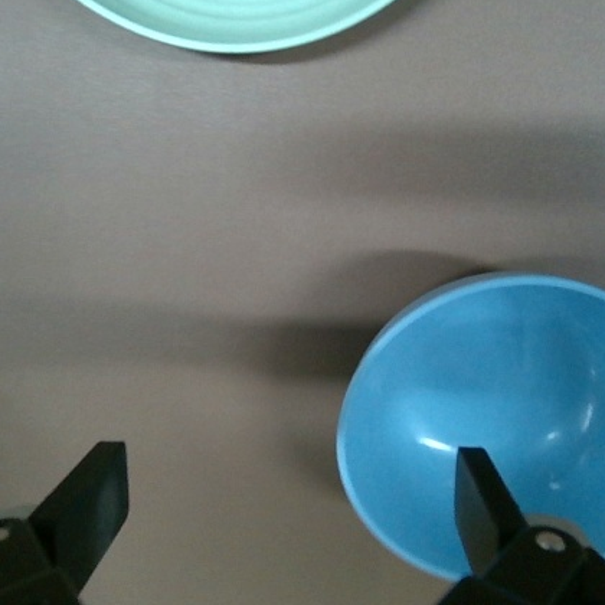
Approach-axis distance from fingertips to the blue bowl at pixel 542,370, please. 3.6in
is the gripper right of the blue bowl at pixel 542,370 nope
